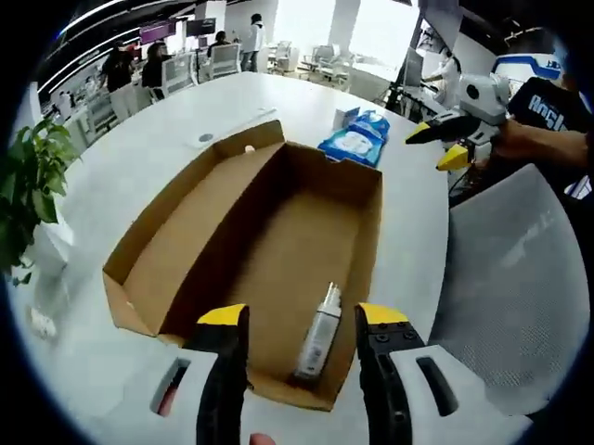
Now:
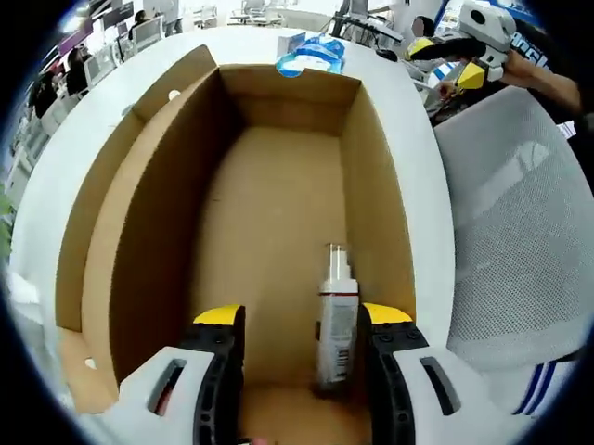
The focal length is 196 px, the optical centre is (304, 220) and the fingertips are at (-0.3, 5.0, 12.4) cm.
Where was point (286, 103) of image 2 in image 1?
[329, 178]
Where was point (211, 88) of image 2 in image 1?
[278, 158]
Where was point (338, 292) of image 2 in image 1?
[327, 312]
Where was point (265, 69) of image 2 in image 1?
[317, 153]
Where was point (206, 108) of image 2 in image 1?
[273, 171]
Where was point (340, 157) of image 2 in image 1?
[358, 226]
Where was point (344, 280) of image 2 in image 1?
[334, 306]
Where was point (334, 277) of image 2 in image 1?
[327, 302]
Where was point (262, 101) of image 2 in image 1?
[313, 172]
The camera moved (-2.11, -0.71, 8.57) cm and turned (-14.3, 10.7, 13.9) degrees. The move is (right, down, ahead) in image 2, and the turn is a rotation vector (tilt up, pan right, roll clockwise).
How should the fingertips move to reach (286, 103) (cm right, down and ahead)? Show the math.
Match in image 1: (329, 178)
Lens distortion: too large to triangulate
Depth ~ 18.9 cm
Right of the camera ~ -2.0 cm
Down from the camera ~ -13.0 cm
From the fingertips = (right, down, depth) - fingertips = (-2.0, -13.0, 18.9) - (-0.3, 5.0, 12.4) = (-1.7, -18.0, 6.5) cm
If I closed now, would that point be between the fingertips? no
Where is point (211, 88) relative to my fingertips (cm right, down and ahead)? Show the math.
Match in image 1: (278, 158)
Lens distortion: too large to triangulate
Depth ~ 14.3 cm
Right of the camera ~ -9.1 cm
Down from the camera ~ -12.9 cm
From the fingertips = (right, down, depth) - fingertips = (-9.1, -12.9, 14.3) - (-0.3, 5.0, 12.4) = (-8.8, -17.9, 1.9) cm
If I closed now, would that point be between the fingertips? no
